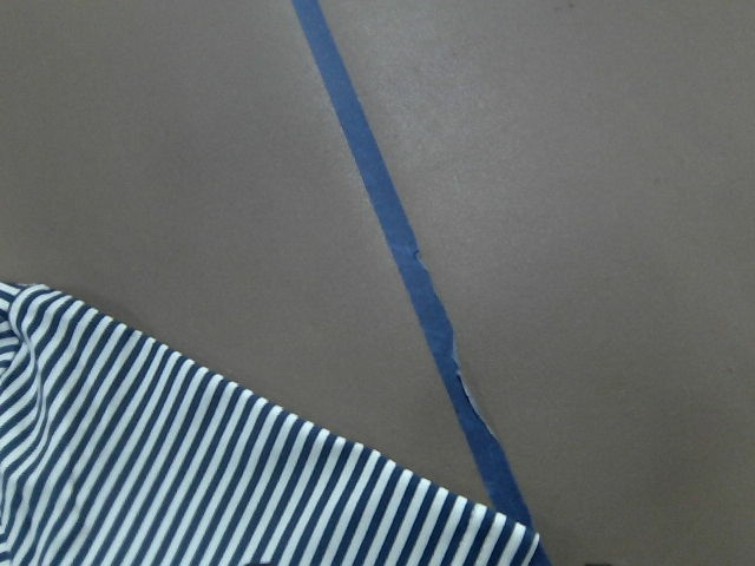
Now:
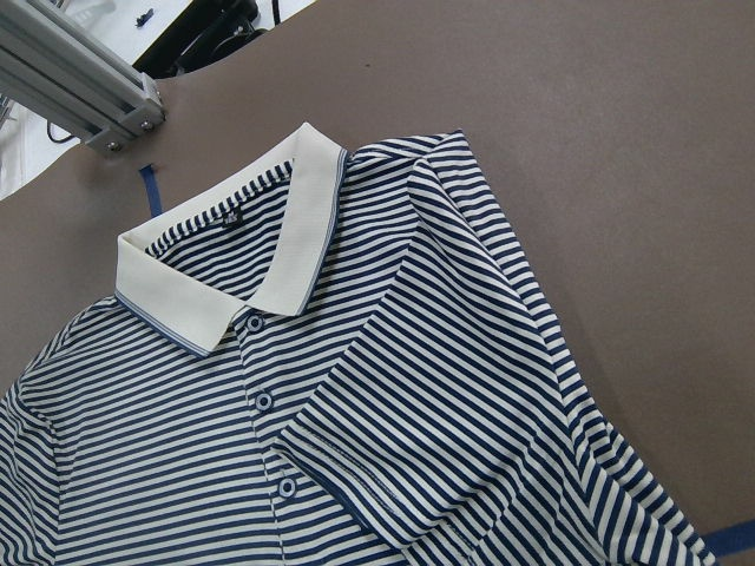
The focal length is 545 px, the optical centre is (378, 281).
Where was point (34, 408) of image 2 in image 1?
out of view
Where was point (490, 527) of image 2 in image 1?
out of view
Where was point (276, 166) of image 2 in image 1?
out of view
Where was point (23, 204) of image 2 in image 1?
out of view
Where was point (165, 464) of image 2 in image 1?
out of view
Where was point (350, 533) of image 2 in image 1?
out of view
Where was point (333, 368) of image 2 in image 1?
out of view
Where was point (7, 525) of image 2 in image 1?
out of view
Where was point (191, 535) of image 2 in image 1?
out of view
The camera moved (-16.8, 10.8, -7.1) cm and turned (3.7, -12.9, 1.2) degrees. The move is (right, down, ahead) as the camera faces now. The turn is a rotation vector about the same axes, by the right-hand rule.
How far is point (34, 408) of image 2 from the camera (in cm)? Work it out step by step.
Match in image 1: out of view, so can't triangulate
Depth ~ 38.2 cm
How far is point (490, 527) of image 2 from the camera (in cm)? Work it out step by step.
Match in image 1: out of view, so can't triangulate
Depth ~ 26.4 cm
